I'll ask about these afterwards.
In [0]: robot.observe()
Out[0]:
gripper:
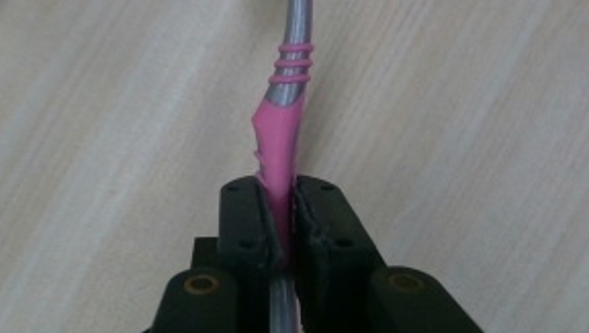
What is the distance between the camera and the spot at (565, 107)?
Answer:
Around 13.8 centimetres.
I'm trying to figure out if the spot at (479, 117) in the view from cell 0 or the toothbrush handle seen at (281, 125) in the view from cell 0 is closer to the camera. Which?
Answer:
The toothbrush handle seen at (281, 125) in the view from cell 0 sits closer.
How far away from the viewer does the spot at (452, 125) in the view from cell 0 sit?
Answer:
The camera is 13.7 centimetres from the spot at (452, 125) in the view from cell 0.
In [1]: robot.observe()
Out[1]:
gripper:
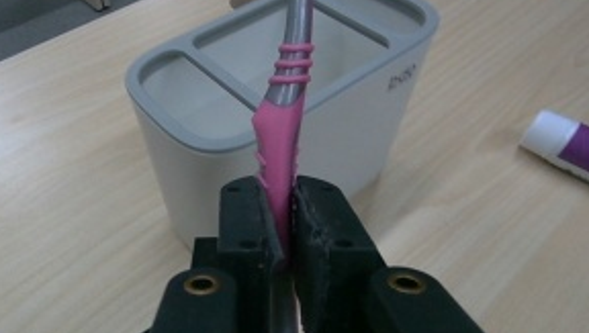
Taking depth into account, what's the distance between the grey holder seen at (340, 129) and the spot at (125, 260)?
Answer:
Estimated: 14.7 centimetres.
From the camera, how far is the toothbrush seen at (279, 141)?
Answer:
Close to 10.0 centimetres.
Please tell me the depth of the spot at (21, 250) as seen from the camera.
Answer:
It's about 25.2 centimetres away.
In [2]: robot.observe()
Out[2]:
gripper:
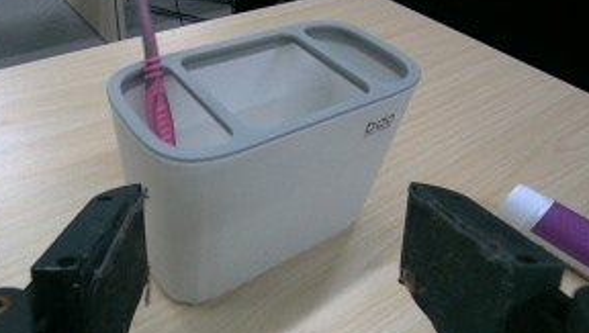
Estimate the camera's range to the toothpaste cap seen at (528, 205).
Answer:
30.6 centimetres or so.
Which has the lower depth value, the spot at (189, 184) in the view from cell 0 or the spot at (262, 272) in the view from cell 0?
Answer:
The spot at (262, 272) in the view from cell 0, by the look of it.
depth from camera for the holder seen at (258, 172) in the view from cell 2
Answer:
18.8 centimetres or so.
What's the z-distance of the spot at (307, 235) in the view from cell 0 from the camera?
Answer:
I'd say 8.5 centimetres.
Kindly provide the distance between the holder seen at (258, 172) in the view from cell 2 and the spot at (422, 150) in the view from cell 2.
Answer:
Straight line: 23.1 centimetres.
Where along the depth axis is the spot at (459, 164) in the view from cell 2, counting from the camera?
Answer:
About 37.7 centimetres from the camera.
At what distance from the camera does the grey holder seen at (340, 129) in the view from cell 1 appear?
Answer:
The camera is 21.5 centimetres from the grey holder seen at (340, 129) in the view from cell 1.
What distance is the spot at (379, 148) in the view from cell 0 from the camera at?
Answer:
That's 13.6 centimetres.
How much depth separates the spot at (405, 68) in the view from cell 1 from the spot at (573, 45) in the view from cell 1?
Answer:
The gap is 20.4 centimetres.
